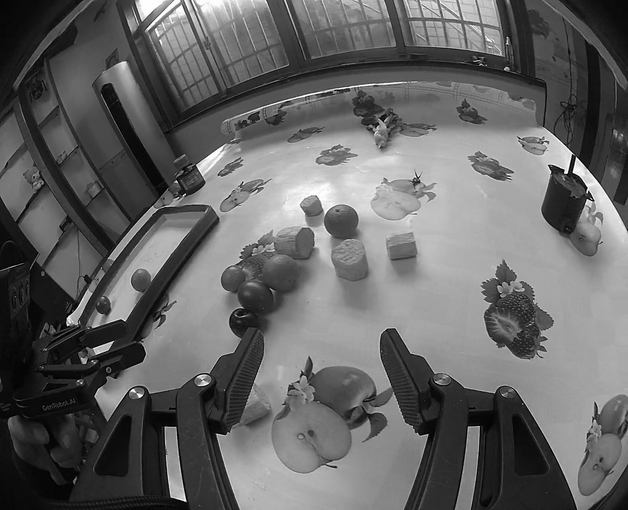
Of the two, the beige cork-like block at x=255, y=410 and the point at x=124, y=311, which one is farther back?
The point at x=124, y=311
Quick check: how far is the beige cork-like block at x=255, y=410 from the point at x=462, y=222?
0.265 metres
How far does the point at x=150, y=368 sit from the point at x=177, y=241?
0.224 metres
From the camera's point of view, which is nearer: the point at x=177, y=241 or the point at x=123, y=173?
The point at x=177, y=241
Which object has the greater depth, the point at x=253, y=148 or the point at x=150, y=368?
The point at x=253, y=148
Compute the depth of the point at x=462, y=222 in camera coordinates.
0.228 metres
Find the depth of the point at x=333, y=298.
0.214 metres
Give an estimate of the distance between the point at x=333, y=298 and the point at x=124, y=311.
0.330 metres
